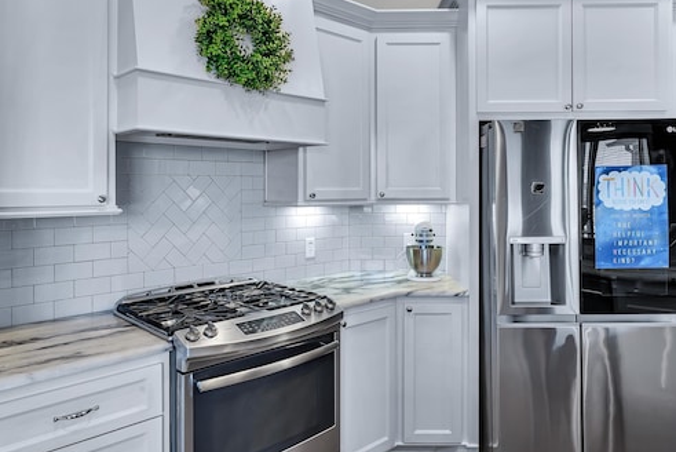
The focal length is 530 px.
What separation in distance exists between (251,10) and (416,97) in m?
1.17

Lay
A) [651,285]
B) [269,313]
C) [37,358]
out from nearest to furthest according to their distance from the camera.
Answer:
[37,358] < [269,313] < [651,285]

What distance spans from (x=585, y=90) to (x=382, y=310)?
1.53 m

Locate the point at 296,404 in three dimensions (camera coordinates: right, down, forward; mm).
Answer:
(-170, 734, 2228)

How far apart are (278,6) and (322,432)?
1.87m

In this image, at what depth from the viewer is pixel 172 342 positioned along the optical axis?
6.16 feet

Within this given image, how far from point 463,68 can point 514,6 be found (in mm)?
389

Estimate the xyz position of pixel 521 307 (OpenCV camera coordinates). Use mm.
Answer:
(894, 399, 2611)

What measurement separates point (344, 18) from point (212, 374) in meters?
1.91

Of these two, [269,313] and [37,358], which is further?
[269,313]

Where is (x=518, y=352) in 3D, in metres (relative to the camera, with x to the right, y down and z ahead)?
(0.88, 0.61, 2.62)

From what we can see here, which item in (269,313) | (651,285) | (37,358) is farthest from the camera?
(651,285)

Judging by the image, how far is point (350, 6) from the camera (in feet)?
9.03

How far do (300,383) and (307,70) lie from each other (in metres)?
1.38

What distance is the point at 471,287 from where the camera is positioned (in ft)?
9.18

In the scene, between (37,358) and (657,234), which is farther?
(657,234)

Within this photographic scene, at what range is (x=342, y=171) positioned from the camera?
285 centimetres

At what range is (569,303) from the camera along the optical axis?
8.53 ft

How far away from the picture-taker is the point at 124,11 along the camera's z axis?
6.34 feet

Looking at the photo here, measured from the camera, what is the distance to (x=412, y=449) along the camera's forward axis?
117 inches

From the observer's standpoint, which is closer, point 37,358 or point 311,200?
point 37,358

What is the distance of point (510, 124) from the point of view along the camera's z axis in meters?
2.59

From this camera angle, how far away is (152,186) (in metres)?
2.43
